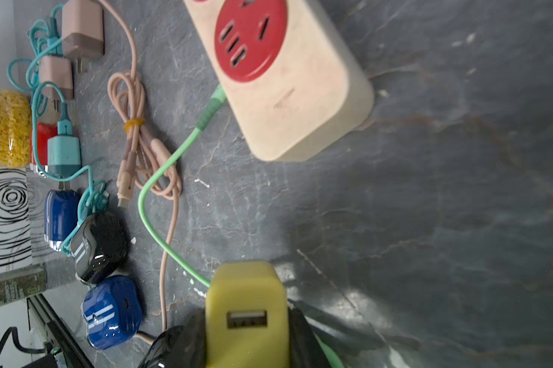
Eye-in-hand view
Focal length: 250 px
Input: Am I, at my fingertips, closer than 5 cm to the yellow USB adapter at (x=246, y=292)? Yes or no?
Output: yes
